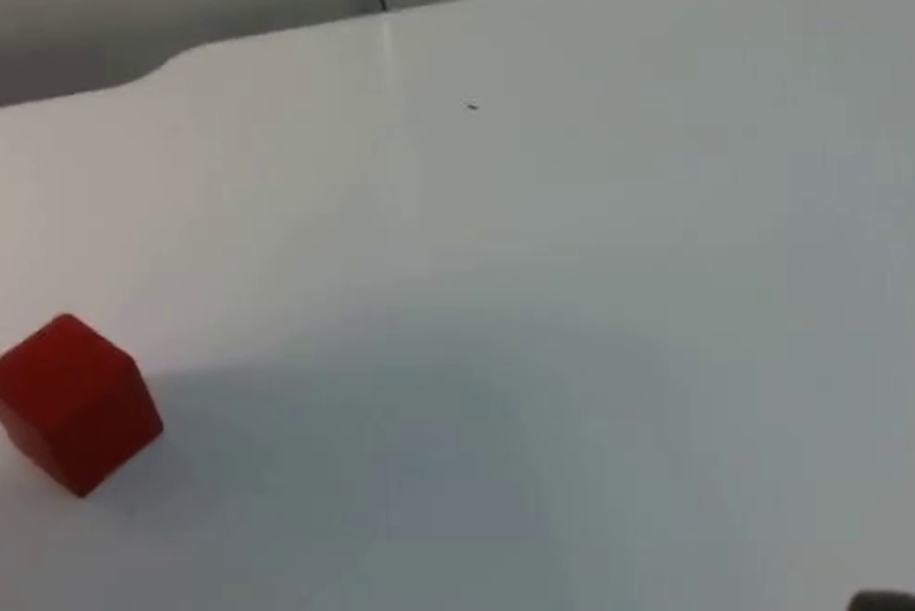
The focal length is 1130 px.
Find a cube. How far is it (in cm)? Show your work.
Location: (73, 405)
Edges: (24, 341), (124, 463)
Span in pixels = √((124 - 24)² + (463 - 341)²) = 158 px
Actual span ≈ 6.8 cm
Distance = focal length × actual span / span in pixels = 1130 × 6.8 / 158 = 48.6 cm
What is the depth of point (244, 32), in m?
0.76
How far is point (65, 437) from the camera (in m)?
0.47
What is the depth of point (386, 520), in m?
0.48
